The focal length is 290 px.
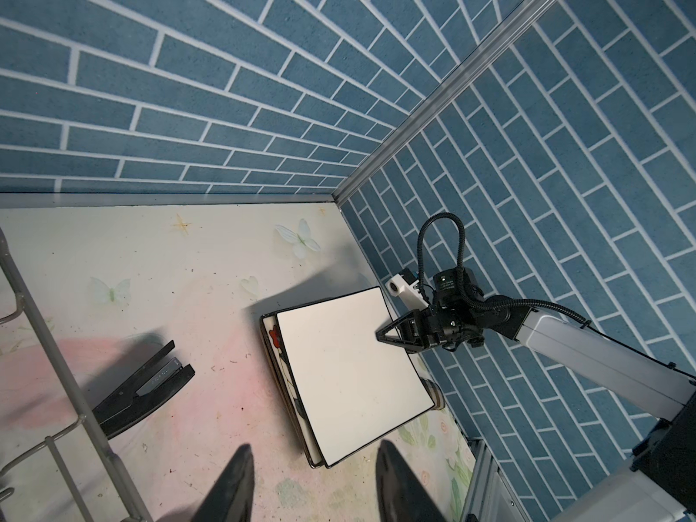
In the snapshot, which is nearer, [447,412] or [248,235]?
[248,235]

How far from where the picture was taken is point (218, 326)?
1.273ft

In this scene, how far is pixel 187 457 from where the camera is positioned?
293 mm

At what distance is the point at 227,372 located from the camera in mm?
369

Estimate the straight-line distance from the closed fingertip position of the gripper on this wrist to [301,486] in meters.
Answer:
0.37

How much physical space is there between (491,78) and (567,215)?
304 millimetres

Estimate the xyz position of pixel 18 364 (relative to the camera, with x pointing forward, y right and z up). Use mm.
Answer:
(229, -301, -87)

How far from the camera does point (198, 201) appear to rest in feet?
1.53

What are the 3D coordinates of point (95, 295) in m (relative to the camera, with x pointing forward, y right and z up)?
(0.298, -0.285, -0.036)

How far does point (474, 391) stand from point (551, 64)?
674 millimetres

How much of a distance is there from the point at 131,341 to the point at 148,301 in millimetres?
51

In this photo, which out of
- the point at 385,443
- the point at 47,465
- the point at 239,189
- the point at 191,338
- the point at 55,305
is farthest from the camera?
the point at 239,189

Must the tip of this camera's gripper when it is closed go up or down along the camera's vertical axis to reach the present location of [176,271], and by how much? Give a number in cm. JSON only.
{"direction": "up", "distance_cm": 4.2}

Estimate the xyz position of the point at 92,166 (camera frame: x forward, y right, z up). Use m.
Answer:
(0.341, -0.323, 0.111)

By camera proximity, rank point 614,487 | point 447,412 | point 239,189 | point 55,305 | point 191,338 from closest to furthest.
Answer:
point 55,305 < point 191,338 < point 614,487 < point 239,189 < point 447,412

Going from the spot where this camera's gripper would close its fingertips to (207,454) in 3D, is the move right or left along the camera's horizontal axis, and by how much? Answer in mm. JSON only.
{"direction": "left", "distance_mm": 152}

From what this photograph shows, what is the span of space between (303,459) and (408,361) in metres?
0.23

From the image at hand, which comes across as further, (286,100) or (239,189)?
(239,189)

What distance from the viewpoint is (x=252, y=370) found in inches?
15.60

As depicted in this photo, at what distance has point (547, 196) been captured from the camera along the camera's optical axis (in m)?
0.65

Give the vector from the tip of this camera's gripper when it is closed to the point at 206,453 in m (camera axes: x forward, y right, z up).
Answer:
(0.217, -0.152, -0.151)

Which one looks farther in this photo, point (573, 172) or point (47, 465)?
point (573, 172)

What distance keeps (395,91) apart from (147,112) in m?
0.46

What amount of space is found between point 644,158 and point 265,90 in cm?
64.1

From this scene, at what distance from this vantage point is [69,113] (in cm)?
27.8

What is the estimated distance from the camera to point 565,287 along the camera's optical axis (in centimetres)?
65.0

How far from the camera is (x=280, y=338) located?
1.348ft
